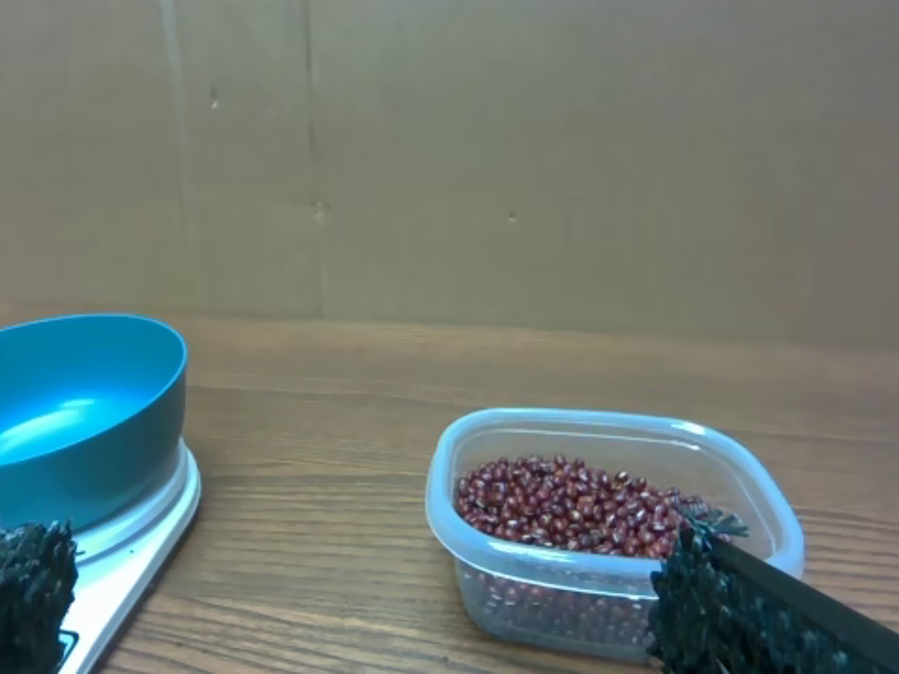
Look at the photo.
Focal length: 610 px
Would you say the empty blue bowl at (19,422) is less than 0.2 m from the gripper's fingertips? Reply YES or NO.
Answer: NO
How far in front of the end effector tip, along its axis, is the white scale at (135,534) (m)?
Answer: 0.179
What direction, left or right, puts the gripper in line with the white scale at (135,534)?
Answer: left
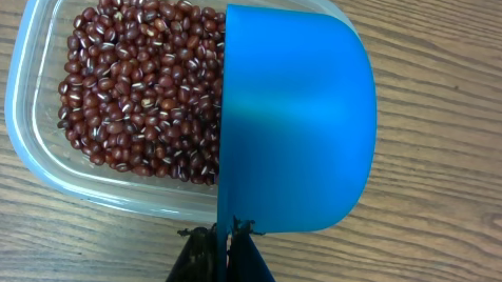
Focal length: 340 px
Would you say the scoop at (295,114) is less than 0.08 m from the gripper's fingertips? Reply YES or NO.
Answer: YES
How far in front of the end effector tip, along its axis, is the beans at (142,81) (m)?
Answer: 0.090
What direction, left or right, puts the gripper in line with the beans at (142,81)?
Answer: left
